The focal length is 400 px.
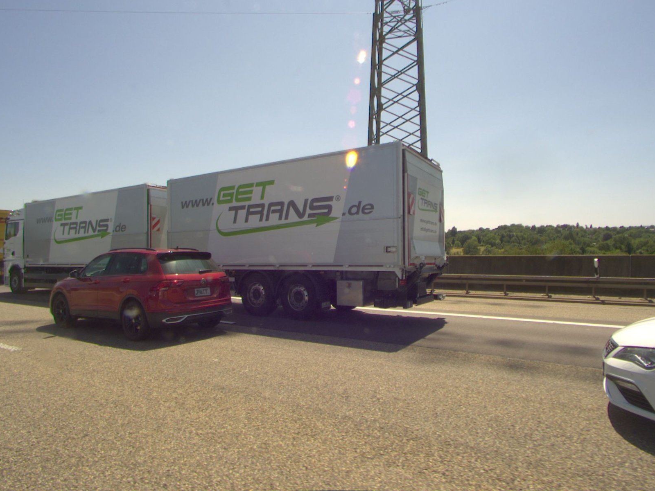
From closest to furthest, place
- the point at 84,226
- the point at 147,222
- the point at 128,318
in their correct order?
the point at 128,318 → the point at 147,222 → the point at 84,226

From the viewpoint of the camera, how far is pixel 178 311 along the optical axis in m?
6.98

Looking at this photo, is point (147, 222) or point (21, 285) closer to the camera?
point (147, 222)

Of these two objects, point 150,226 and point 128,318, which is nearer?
point 128,318

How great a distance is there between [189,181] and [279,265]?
3948 millimetres

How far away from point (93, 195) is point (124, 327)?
24.8 feet

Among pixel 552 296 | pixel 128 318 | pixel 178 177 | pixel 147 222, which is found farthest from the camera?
pixel 552 296

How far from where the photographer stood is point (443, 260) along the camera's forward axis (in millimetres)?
9578

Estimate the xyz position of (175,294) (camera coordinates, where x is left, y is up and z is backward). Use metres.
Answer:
(2.64, -0.83, -7.03)

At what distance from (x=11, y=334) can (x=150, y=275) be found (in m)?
3.34

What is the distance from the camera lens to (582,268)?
13699 millimetres

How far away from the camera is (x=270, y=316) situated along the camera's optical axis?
10.1 meters

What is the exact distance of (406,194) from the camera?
26.3 ft

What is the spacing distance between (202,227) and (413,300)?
602 centimetres

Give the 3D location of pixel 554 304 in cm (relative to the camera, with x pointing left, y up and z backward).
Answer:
(-713, -177, -1246)

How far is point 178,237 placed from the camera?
38.3ft

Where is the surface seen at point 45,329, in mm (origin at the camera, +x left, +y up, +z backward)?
(5820, -1672, -8367)

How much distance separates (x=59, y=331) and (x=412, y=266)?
7324mm

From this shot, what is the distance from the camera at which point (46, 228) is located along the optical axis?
15.7m

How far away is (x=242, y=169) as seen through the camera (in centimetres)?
1022

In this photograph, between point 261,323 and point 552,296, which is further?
point 552,296

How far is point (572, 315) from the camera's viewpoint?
1012cm

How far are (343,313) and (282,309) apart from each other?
191cm
